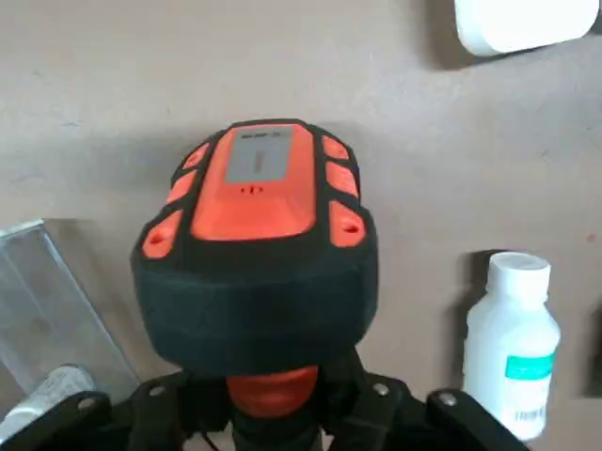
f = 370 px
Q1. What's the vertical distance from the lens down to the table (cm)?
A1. approximately 20 cm

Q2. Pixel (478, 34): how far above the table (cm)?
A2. approximately 3 cm

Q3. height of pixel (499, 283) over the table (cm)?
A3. approximately 3 cm

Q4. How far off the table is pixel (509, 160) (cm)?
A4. approximately 0 cm

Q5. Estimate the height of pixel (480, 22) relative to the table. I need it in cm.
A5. approximately 3 cm

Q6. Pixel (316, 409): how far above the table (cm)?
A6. approximately 11 cm

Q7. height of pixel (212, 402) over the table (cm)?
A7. approximately 11 cm

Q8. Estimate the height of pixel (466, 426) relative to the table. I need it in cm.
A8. approximately 13 cm

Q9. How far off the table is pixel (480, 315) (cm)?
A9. approximately 2 cm

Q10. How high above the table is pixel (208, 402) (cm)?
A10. approximately 11 cm

